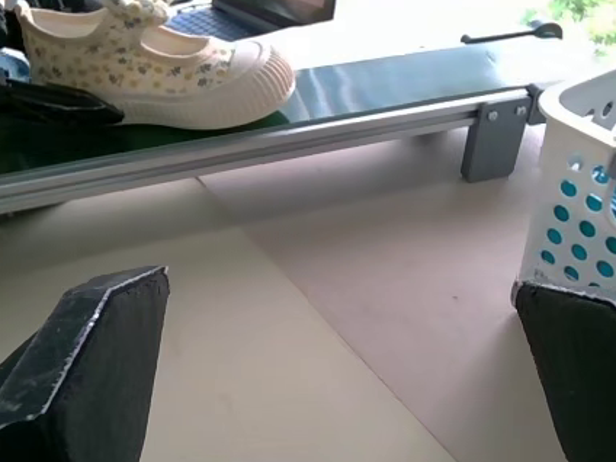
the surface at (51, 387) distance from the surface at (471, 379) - 27 cm.
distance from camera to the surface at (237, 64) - 36 cm.
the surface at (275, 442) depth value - 27 cm.
